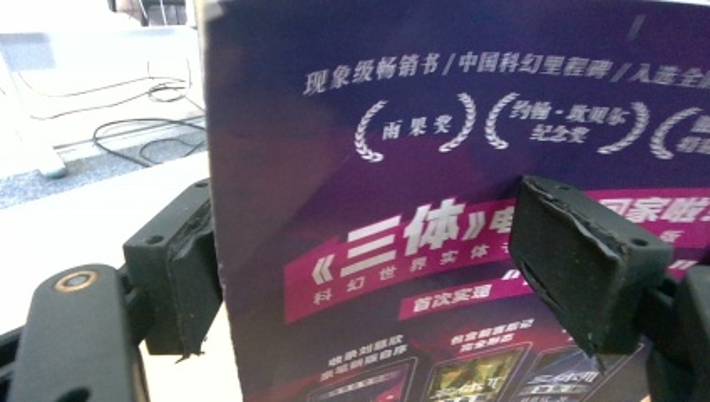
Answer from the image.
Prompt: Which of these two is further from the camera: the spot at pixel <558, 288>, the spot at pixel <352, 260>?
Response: the spot at pixel <352, 260>

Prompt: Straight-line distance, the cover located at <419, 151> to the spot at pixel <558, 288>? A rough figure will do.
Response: 2 inches

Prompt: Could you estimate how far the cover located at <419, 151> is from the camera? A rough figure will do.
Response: 4 inches

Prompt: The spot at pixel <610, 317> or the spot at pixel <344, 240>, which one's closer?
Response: the spot at pixel <610, 317>

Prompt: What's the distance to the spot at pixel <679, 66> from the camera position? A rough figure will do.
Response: 4 inches

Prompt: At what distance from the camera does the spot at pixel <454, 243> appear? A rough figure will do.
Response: 5 inches

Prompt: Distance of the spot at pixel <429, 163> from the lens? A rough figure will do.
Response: 4 inches

